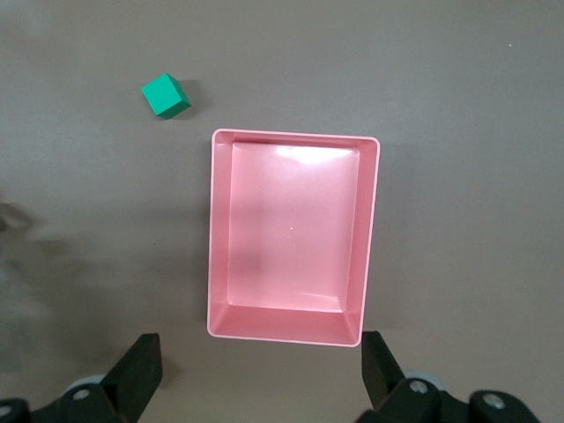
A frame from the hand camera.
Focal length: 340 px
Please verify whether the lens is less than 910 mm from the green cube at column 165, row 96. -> Yes.
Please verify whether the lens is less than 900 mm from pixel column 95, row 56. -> Yes.
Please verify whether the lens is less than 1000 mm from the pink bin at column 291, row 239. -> Yes.
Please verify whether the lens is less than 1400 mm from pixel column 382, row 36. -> Yes.
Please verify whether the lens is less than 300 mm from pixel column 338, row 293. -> No.
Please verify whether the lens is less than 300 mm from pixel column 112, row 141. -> No.
